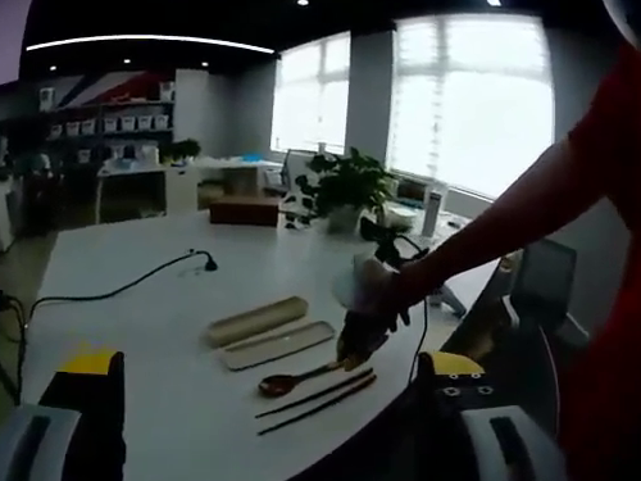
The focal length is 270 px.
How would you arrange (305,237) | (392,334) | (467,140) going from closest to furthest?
(392,334) < (305,237) < (467,140)

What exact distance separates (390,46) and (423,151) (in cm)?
136.3

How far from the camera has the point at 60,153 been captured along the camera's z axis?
3.309 metres

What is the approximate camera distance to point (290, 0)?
2.569 m

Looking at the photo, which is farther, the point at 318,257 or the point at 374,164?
the point at 374,164

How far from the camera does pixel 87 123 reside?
3.573 m

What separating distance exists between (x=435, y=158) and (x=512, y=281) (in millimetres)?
1483

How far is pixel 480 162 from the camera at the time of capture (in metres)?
2.231

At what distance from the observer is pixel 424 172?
8.936ft

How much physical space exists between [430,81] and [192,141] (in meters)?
3.049

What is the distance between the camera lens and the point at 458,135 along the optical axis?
7.671 ft

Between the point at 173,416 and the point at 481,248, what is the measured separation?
0.495 meters

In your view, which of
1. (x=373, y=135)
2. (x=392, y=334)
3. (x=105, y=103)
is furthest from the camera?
(x=105, y=103)

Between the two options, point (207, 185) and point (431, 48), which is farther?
point (207, 185)

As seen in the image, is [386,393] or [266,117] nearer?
[386,393]

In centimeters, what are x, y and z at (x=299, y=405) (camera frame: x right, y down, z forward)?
(-2.5, 26.4, 37.5)

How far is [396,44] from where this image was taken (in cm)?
253.5

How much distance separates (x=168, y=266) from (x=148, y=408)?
49.8cm

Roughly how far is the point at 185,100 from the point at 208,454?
6.339 metres

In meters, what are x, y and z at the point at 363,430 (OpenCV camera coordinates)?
(0.078, 0.296, 0.347)

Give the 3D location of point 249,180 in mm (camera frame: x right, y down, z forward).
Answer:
(-934, -800, 3444)

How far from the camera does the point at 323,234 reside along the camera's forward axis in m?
1.165

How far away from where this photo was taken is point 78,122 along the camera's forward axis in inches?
135.13
